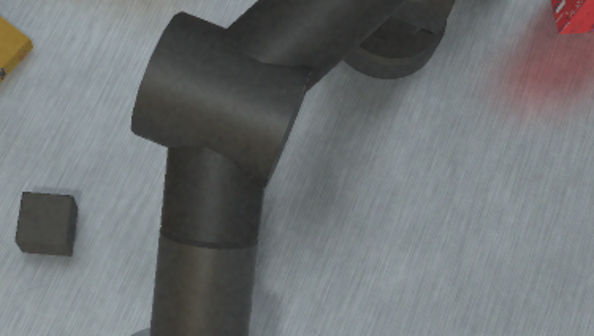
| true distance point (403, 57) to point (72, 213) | 28 centimeters. |
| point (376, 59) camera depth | 76 centimeters. |
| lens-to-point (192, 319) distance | 49 centimeters. |
